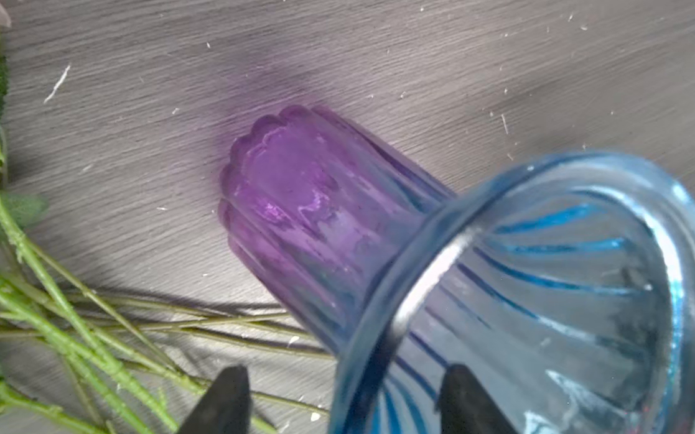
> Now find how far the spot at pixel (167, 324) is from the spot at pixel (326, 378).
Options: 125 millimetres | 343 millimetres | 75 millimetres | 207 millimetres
125 millimetres
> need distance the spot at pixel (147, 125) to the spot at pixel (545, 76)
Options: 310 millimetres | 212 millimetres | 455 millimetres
310 millimetres
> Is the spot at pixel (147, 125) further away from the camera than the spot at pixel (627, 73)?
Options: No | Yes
No
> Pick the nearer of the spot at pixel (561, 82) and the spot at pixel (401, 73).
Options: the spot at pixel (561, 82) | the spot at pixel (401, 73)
the spot at pixel (401, 73)
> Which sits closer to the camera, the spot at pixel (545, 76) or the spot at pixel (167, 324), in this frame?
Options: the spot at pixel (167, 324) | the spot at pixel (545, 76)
the spot at pixel (167, 324)
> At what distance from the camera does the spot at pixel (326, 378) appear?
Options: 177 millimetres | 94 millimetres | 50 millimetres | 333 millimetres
333 millimetres
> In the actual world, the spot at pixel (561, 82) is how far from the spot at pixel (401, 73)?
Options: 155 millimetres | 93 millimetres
155 millimetres
